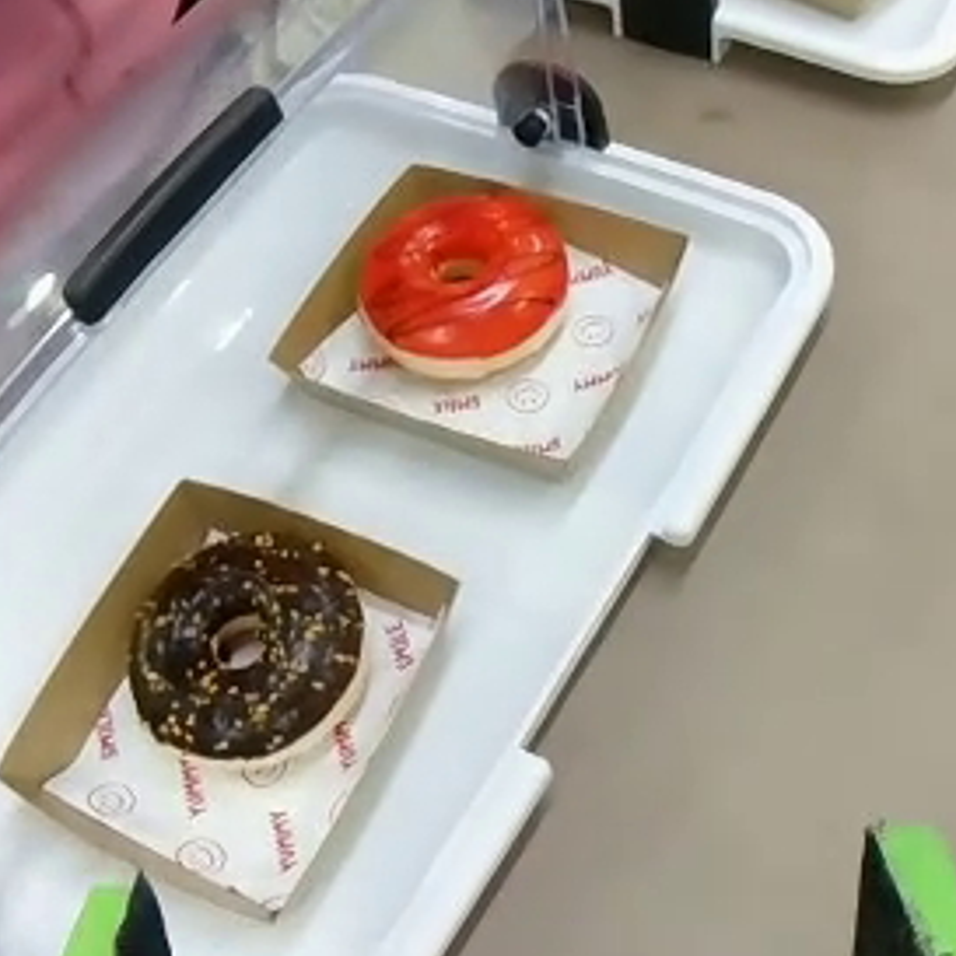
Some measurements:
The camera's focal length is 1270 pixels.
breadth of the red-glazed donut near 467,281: 89 millimeters
